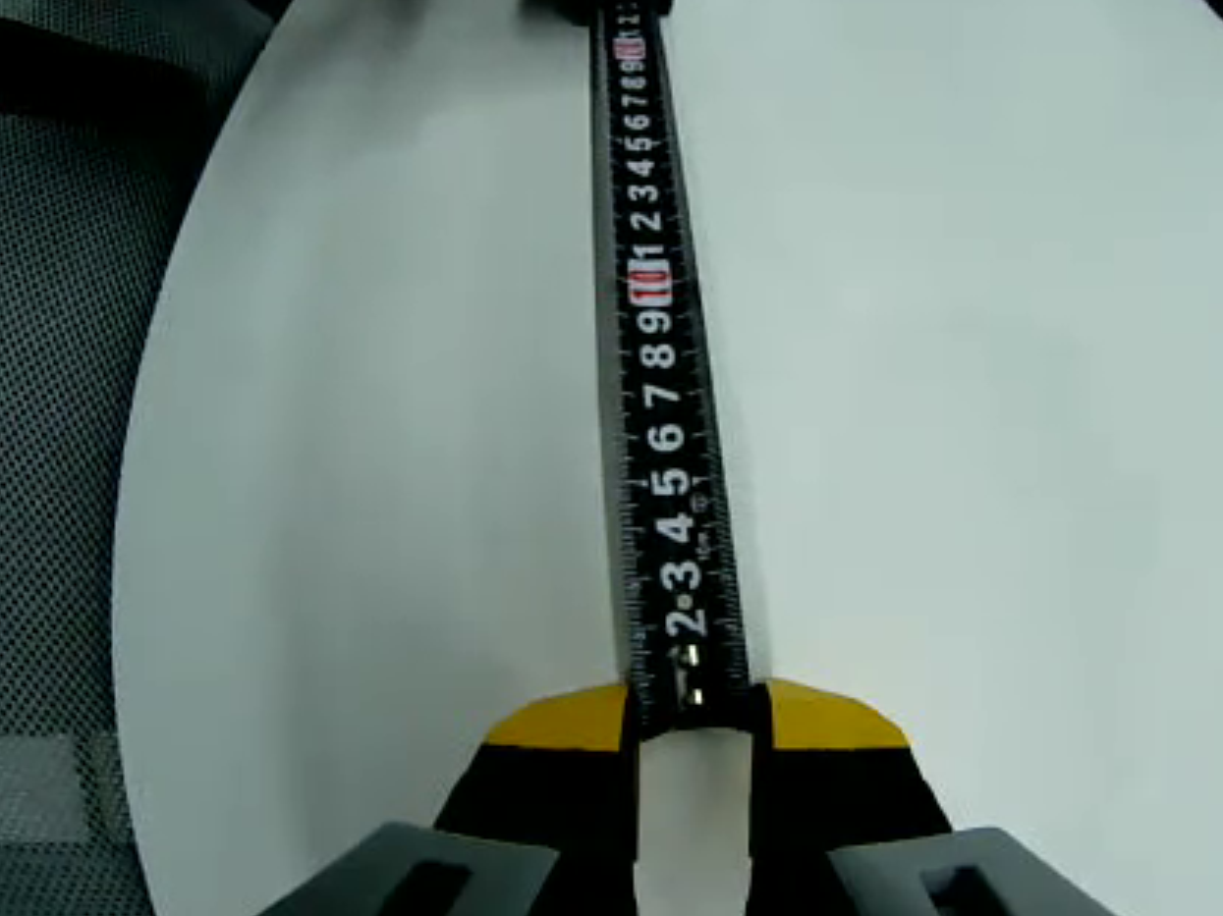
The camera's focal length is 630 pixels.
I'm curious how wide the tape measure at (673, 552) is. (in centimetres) roughly 2.1 cm
